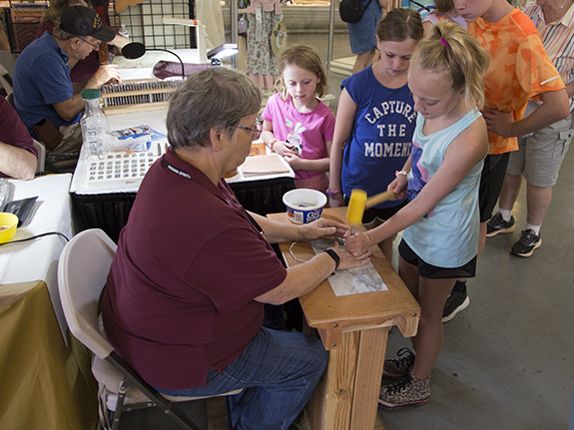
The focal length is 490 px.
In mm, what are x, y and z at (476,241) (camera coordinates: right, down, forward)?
(663, 95, 1680)

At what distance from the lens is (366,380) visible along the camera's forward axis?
1650 millimetres

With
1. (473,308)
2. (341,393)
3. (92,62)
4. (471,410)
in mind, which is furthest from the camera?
(92,62)

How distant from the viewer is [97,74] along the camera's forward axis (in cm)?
341

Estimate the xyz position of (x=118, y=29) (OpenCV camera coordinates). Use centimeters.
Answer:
(-152, -168, 459)

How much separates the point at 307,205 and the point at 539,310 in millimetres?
1594

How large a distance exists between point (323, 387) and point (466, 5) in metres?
1.55

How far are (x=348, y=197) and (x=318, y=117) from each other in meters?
0.46

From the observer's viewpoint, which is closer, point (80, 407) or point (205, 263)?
point (205, 263)

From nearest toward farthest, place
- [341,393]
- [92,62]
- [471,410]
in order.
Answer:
[341,393] < [471,410] < [92,62]

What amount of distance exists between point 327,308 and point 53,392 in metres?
0.85

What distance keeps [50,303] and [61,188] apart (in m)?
0.71

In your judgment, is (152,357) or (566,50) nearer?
(152,357)

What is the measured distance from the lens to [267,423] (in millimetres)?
1716

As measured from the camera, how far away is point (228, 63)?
13.6 ft

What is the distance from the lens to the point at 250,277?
4.34 ft

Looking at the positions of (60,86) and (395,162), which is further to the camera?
(60,86)

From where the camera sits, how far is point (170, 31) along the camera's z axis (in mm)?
4824

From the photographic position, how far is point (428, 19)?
249 cm

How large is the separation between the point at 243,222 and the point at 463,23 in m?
1.55

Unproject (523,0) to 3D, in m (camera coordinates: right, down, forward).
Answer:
(3.63, -3.30, 7.23)

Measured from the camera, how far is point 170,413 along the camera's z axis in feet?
4.79

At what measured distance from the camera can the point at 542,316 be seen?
2.56m
